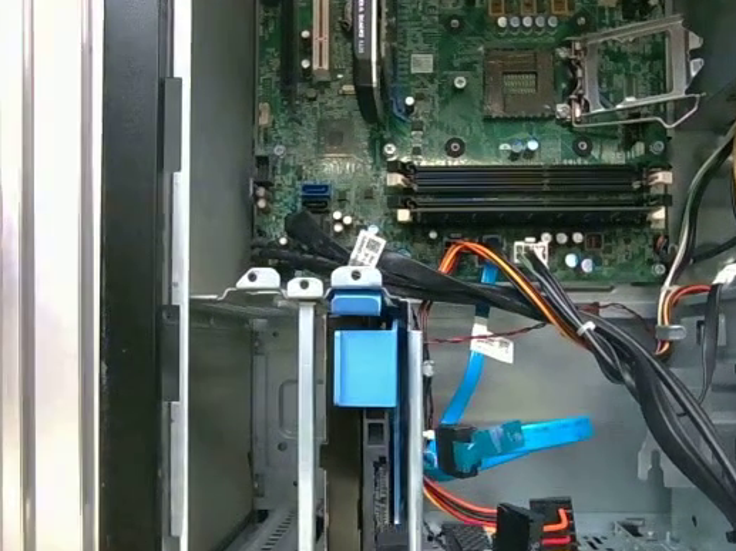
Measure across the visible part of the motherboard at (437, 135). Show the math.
Physical size: about 24.1 cm
Edges: (258, 135), (666, 135)
Size in pixels = 666 - 258 = 408 px
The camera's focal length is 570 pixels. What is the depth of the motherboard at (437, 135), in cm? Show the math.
Depth = focal length * physical size / size in pixels = 570 * 24.1 / 408 = 33.7 cm
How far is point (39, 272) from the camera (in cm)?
36.5
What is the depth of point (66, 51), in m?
0.37
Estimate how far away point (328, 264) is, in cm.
27.7
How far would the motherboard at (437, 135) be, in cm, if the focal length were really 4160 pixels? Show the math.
Depth = focal length * physical size / size in pixels = 4160 * 24.1 / 408 = 245.7 cm
